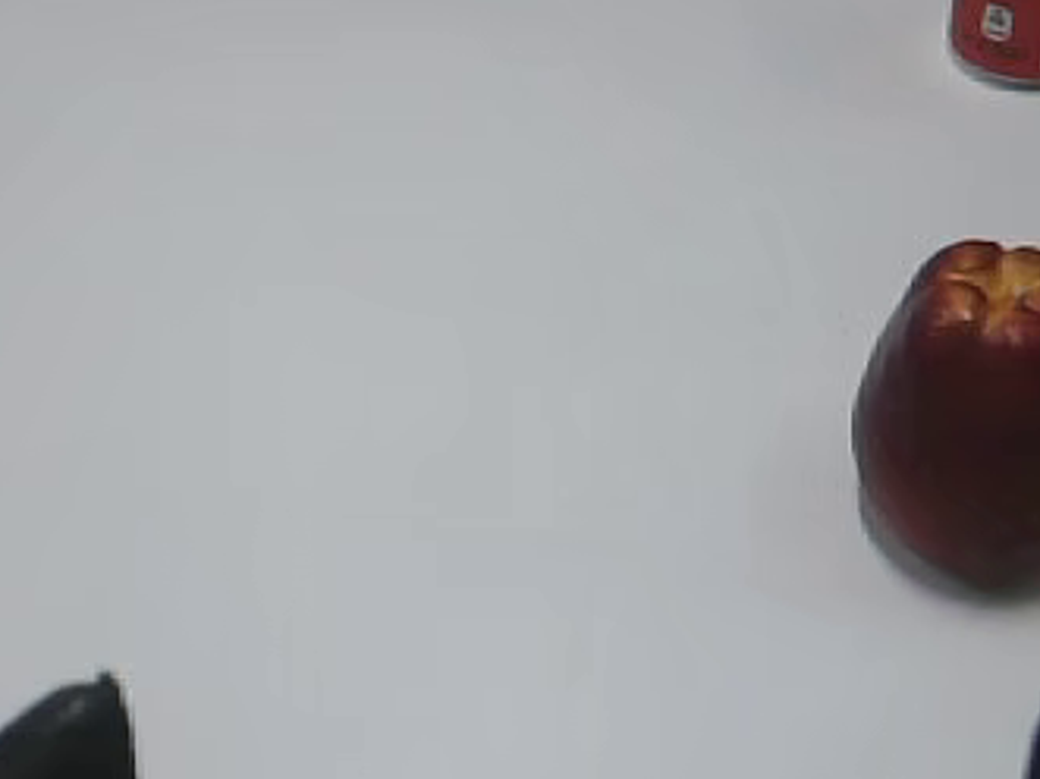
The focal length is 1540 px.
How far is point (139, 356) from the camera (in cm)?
49.7
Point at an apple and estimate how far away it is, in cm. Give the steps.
Location: (994, 416)
Edges: (994, 243), (994, 595)
Apparent span = 595 - 243 = 352 px
Real span ≈ 9.0 cm
Distance = focal length · real span / apparent span = 1540 · 9.0 / 352 = 39.4 cm
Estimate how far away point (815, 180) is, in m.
0.524
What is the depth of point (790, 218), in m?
0.513
